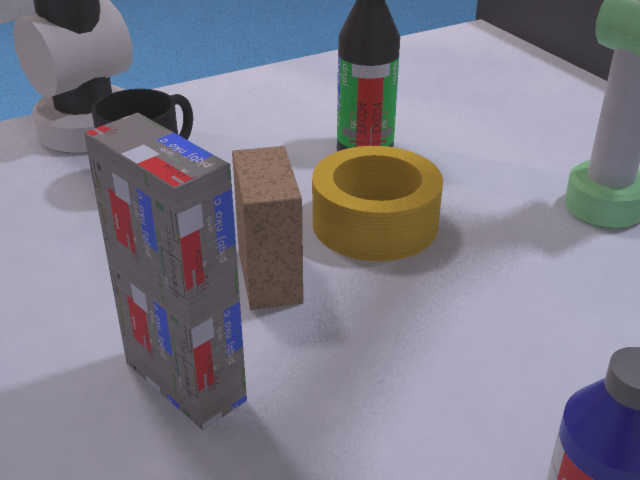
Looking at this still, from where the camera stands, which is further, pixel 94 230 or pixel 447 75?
pixel 447 75

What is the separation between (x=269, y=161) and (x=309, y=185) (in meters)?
0.160

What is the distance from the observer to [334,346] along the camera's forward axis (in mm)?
586

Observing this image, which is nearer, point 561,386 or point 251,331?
point 561,386

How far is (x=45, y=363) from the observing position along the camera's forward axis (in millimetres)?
571

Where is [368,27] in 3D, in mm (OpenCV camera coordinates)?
(44, -192, 732)

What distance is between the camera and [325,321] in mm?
608

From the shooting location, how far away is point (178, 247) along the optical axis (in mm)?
439

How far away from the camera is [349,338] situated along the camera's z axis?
593 millimetres

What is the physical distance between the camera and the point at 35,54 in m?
0.774

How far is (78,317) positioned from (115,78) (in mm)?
1949

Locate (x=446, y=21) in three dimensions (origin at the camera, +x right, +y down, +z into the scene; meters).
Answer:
(0.443, -0.765, 2.835)

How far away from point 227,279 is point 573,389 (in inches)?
9.91

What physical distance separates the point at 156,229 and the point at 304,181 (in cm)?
33.9

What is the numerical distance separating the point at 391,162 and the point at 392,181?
0.019 meters

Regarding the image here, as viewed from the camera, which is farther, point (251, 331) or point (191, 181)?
point (251, 331)

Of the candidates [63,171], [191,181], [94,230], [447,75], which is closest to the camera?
[191,181]

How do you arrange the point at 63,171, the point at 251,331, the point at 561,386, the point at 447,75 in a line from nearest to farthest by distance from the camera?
1. the point at 561,386
2. the point at 251,331
3. the point at 63,171
4. the point at 447,75

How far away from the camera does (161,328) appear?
0.501 metres

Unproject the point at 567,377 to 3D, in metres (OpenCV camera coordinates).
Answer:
(0.171, 0.095, 0.560)

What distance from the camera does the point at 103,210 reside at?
0.491 meters

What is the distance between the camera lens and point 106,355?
578mm

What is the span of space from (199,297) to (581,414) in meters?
0.215
